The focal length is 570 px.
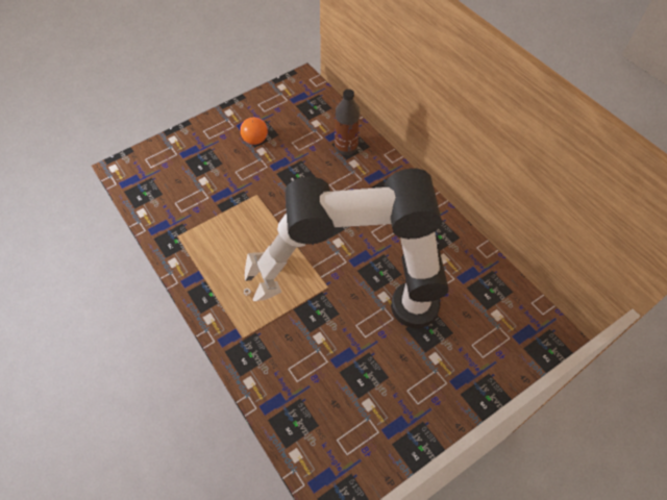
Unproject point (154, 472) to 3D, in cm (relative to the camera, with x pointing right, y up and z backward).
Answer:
(-65.1, -81.2, -204.2)

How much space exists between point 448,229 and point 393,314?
0.993 ft

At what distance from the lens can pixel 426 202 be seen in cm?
99.5

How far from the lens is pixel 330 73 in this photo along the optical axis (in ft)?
6.316

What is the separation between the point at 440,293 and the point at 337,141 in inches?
24.00

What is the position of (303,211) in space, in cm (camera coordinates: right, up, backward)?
(-5.4, 6.9, -102.9)

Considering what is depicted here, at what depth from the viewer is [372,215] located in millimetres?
1029

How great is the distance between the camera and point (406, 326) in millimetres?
1388

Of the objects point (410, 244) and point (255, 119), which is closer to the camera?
point (410, 244)

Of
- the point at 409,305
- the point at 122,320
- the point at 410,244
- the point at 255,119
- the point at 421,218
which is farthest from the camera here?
the point at 122,320

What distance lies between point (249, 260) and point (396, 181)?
38.4 cm

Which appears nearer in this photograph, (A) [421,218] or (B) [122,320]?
(A) [421,218]

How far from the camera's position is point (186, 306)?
1412 millimetres

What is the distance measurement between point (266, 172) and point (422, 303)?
618 mm

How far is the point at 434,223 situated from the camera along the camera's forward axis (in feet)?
3.340

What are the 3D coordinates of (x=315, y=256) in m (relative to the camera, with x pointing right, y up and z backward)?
(-0.048, -0.018, -1.495)

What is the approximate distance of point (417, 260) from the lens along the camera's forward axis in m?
1.159

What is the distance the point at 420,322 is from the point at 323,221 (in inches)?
18.04

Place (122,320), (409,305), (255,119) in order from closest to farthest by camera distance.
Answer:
1. (409,305)
2. (255,119)
3. (122,320)

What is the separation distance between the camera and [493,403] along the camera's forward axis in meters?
1.298

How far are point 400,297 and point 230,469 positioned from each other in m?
1.091

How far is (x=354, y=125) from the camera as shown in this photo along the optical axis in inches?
62.42
